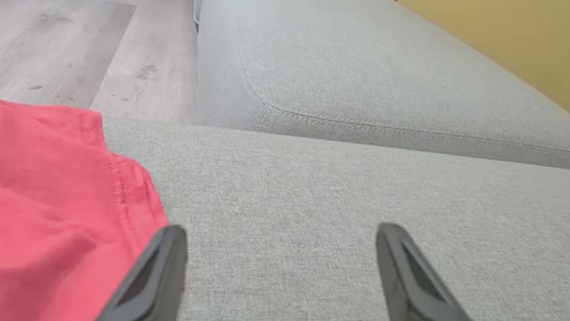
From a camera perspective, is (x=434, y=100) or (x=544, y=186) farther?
(x=434, y=100)

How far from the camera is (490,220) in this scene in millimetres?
317

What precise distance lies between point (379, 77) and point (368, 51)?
0.316ft

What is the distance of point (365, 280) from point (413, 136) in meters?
0.39

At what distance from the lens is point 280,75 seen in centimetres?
62.6

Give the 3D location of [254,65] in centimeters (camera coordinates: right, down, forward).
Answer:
(-4.1, -12.7, 66.0)

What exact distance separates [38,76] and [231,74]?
2.888ft

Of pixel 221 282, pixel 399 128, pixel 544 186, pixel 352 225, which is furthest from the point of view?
pixel 399 128

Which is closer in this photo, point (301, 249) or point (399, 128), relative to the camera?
point (301, 249)

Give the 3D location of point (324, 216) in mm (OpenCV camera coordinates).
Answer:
(24, 33, 284)

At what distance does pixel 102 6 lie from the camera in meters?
2.08

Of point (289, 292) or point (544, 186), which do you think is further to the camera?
point (544, 186)

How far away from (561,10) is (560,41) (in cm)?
6.3

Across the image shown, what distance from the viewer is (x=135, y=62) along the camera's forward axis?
1545 millimetres

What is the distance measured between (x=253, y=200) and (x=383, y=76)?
42.3 cm

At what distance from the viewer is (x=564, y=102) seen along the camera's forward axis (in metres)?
0.84

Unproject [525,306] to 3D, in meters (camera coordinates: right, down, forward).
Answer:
(0.125, 0.076, 0.241)

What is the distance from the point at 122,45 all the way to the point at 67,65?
289 millimetres

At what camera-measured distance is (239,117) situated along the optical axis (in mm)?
605

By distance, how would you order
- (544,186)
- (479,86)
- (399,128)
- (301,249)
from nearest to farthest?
(301,249) < (544,186) < (399,128) < (479,86)

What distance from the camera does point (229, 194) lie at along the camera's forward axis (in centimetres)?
28.8

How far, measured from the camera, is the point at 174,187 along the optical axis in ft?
0.93

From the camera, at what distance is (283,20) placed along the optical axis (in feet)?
2.75
